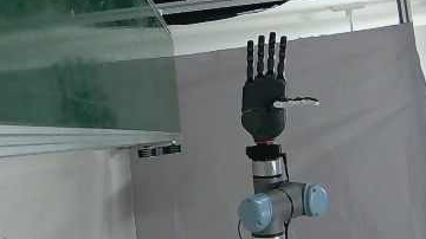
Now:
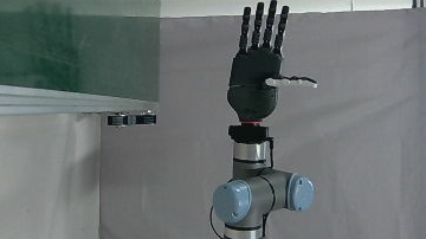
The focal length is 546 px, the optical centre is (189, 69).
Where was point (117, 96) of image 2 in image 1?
[145, 130]
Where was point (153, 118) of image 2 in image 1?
[178, 148]
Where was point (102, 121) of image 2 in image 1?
[132, 155]
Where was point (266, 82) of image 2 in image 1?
[274, 105]
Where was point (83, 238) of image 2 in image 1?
out of view
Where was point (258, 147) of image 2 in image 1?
[273, 163]
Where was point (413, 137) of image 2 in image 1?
[415, 141]
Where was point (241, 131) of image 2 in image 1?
[257, 151]
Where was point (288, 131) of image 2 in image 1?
[299, 147]
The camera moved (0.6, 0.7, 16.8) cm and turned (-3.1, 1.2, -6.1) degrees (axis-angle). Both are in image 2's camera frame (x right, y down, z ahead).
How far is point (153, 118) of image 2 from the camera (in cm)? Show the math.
Same point in image 1: (178, 148)
Lens distortion: small
Without the rotation = (178, 148) rotated by (3.1, -1.2, 6.1) degrees = (160, 116)
Disparity in x = 160 - 153 = 7 px, too small to triangulate
Depth ≈ 132.4 cm
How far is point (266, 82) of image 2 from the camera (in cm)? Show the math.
Same point in image 1: (274, 105)
Lens distortion: small
Without the rotation = (274, 105) rotated by (3.1, -1.2, 6.1) degrees = (259, 84)
Disparity in x = 259 - 266 = -7 px, too small to triangulate
Depth ≈ 121.4 cm
